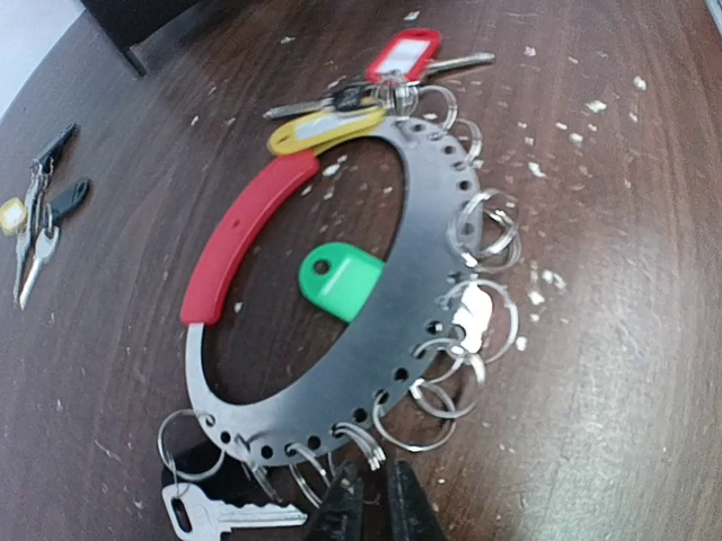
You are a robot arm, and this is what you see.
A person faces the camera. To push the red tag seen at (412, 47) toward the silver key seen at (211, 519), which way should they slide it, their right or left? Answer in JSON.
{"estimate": "right"}
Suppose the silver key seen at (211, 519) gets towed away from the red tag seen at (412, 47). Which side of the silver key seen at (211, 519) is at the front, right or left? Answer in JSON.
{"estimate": "left"}
